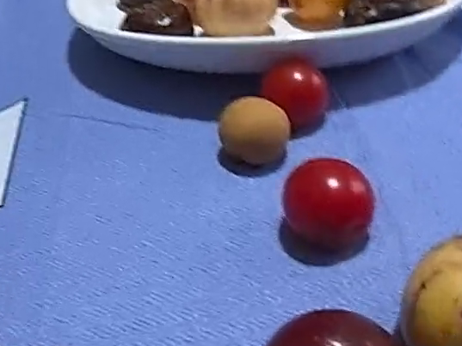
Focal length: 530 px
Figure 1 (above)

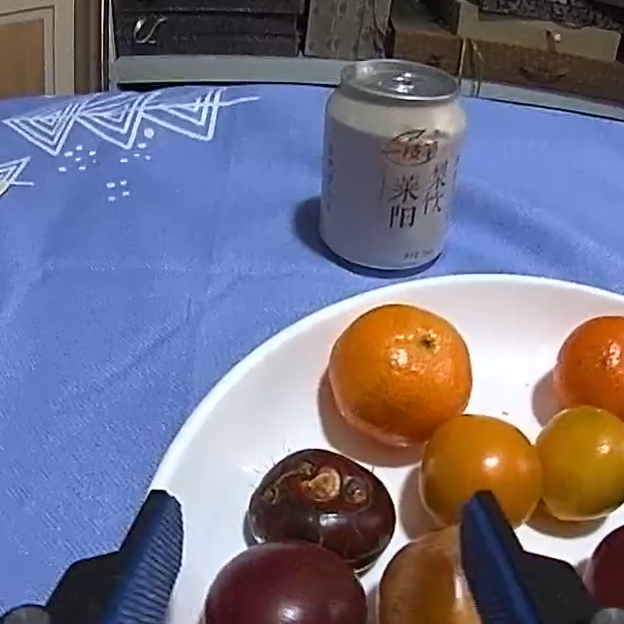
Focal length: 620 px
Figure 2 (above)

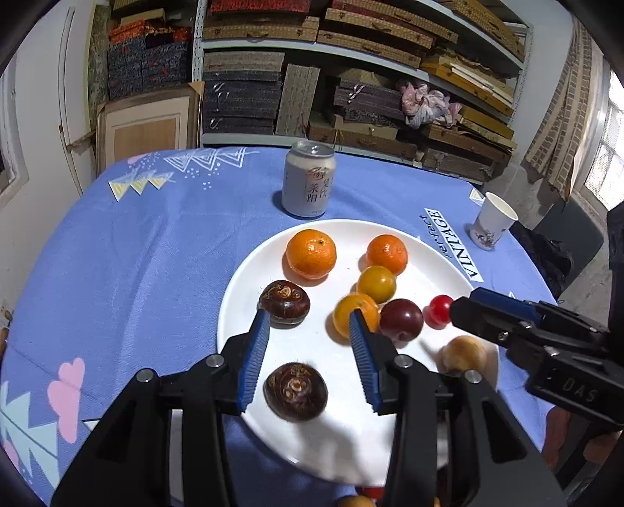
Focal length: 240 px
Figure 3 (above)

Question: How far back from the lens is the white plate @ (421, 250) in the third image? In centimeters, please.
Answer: 26.2 cm

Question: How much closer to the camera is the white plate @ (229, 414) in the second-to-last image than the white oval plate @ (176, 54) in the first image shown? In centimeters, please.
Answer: 5.0 cm

